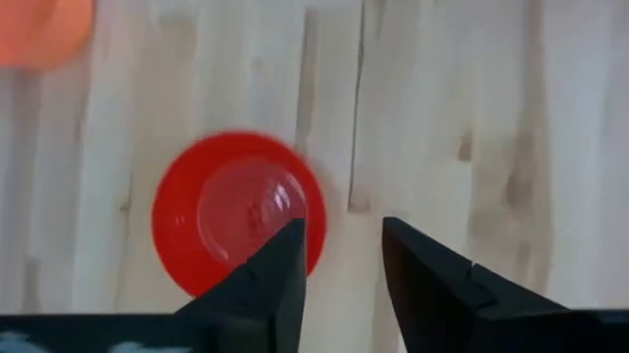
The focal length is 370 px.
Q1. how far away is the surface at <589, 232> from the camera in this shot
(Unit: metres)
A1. roughly 0.258 metres

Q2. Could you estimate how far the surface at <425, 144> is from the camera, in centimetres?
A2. roughly 27.4 centimetres

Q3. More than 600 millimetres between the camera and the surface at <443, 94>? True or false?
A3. false

